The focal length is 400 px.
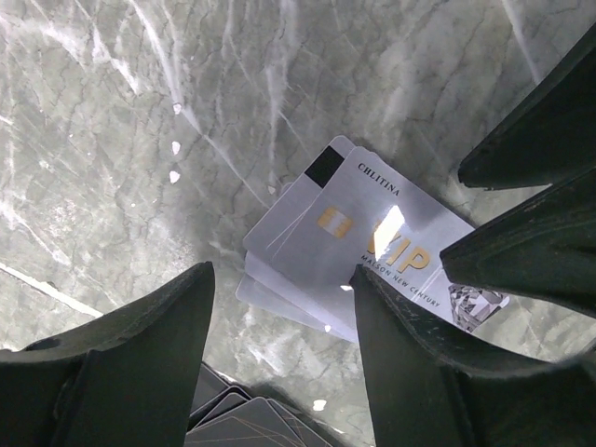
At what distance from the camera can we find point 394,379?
0.286 feet

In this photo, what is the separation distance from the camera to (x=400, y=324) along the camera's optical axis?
0.09m

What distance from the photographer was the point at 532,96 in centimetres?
11.5

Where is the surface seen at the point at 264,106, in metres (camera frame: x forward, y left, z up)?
(0.139, 0.012, 0.040)

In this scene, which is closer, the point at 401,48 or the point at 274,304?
the point at 401,48

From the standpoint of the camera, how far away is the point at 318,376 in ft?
0.59

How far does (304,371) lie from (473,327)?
0.243ft

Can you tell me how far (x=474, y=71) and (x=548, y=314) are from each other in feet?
0.36

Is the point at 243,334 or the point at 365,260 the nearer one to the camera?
the point at 365,260

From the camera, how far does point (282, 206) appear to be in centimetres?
14.8

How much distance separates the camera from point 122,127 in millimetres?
140

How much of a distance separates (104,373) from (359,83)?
0.11 meters

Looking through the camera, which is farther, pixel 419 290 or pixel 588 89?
pixel 419 290

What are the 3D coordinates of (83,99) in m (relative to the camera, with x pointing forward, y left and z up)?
(0.136, 0.073, 0.042)

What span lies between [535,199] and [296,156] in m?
0.08

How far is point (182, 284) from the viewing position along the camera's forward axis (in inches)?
4.63

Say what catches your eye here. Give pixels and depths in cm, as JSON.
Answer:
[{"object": "mid-table silver credit cards", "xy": [353, 233], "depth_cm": 14.7}]

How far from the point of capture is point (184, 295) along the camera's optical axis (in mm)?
111
